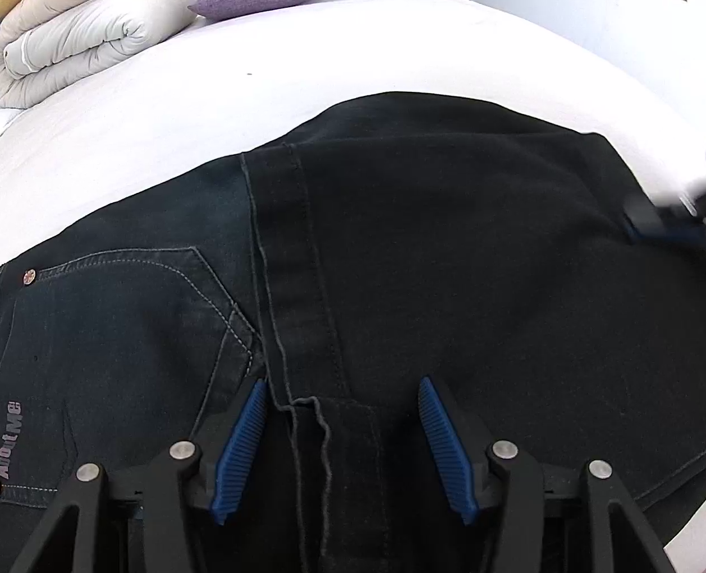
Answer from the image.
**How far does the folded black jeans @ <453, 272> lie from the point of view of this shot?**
5.1 inches

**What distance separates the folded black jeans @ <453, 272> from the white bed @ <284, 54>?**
15.2 inches

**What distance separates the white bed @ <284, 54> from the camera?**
14.0 inches

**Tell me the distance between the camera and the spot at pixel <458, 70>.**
11.6 inches

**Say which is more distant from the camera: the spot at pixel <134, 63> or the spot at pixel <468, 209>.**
the spot at pixel <134, 63>

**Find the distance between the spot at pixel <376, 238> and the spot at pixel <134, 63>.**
29.6 inches

